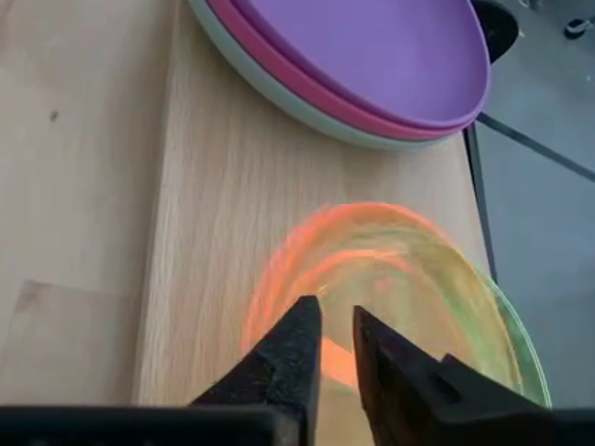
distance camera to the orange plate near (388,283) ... 8 in
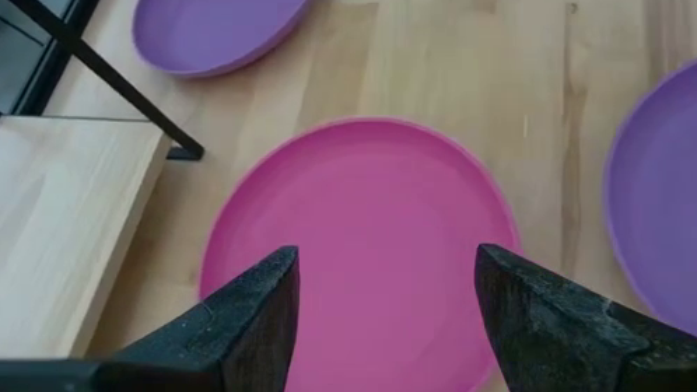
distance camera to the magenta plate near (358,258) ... 11 in
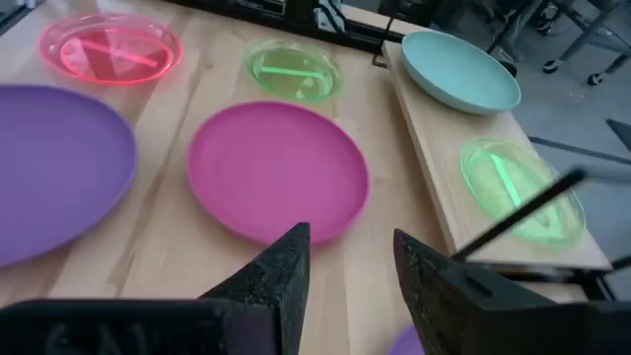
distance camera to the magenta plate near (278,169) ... 14 in
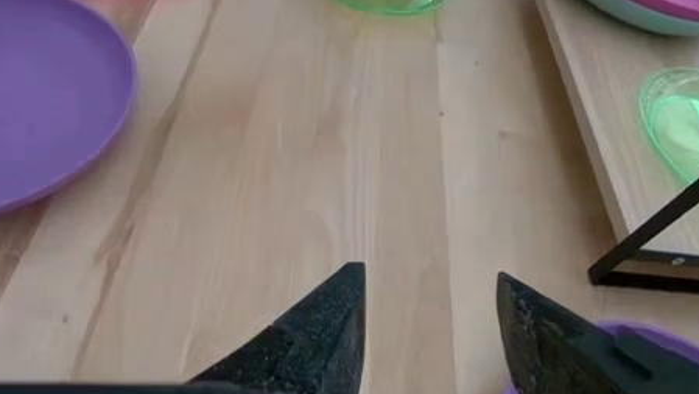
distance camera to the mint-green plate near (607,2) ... 16 in
